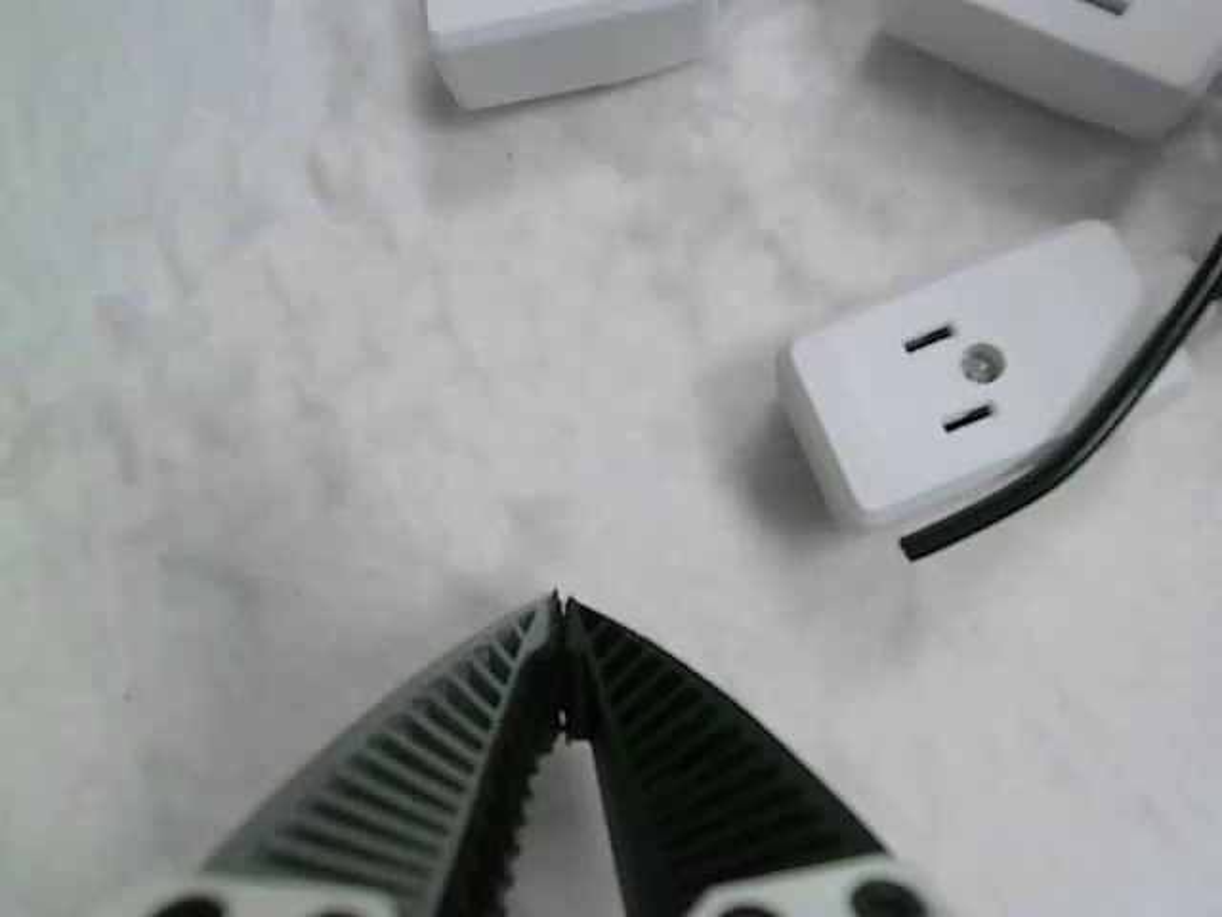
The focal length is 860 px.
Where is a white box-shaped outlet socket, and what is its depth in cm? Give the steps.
Position in the image: (503, 52)
Edge pixels: (432, 54), (699, 54)
Size in the image = 699 - 432 = 267 px
Real size ≈ 4.7 cm
Distance from the camera = focal length * real size / size in the image = 860 * 4.7 / 267 = 15.1 cm
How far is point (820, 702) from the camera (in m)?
0.135
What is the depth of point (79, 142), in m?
0.188
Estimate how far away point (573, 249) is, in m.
0.156
